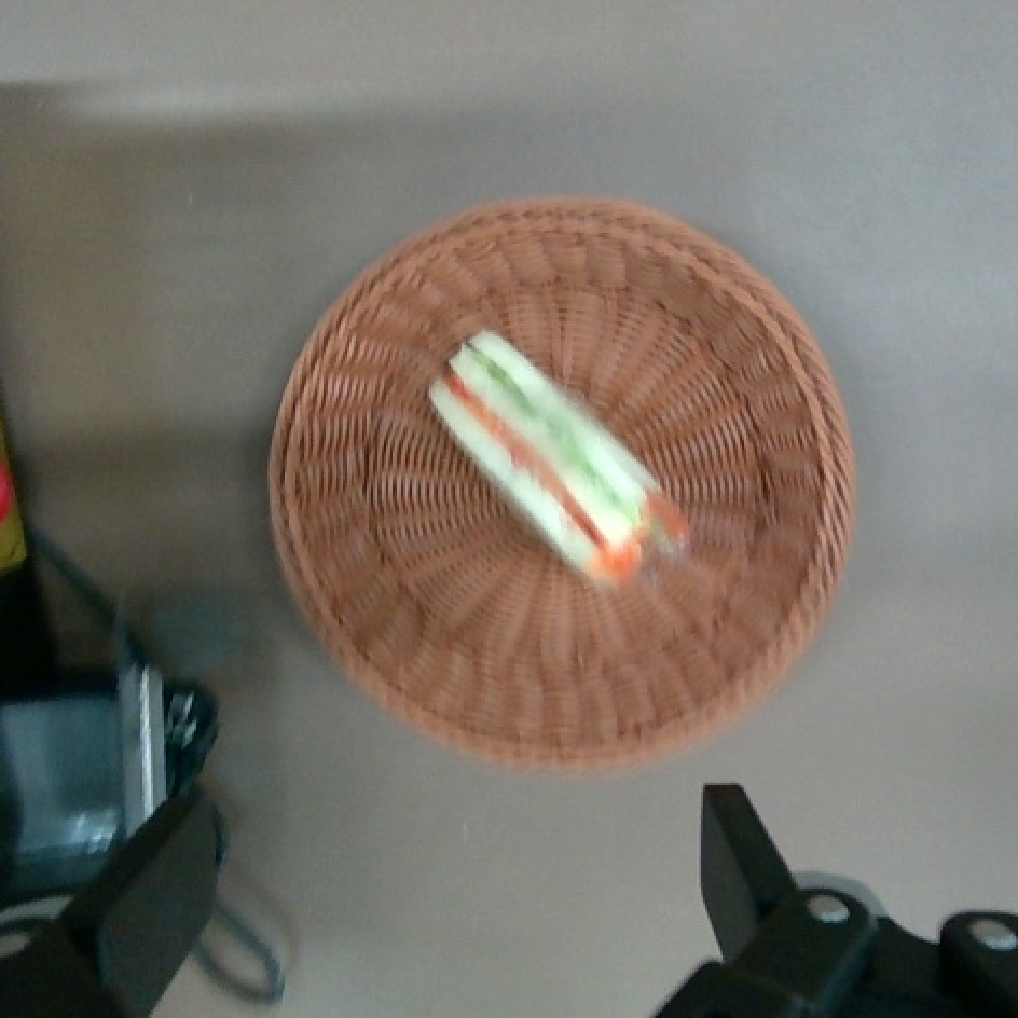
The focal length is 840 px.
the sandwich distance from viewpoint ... 37.0 cm.
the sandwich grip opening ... 5.4 cm.
